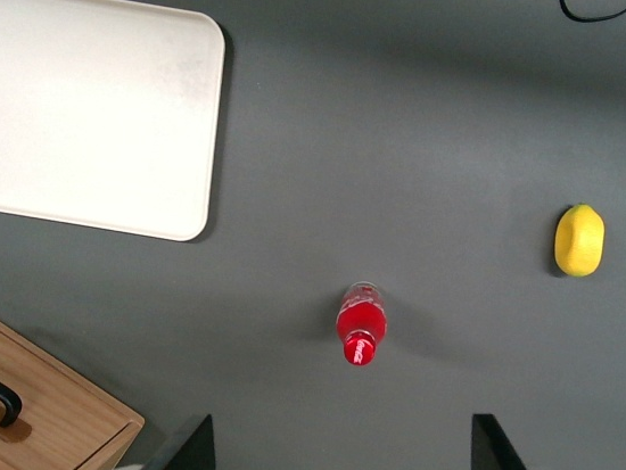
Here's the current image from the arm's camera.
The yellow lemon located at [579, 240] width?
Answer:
That'd be about 5.6 centimeters.
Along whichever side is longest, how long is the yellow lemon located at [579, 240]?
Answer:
I'd put the yellow lemon located at [579, 240] at 8.7 centimeters.
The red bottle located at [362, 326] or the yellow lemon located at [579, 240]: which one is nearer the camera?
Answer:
The red bottle is closest.
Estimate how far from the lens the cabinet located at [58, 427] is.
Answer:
The depth is 50.1 centimeters.
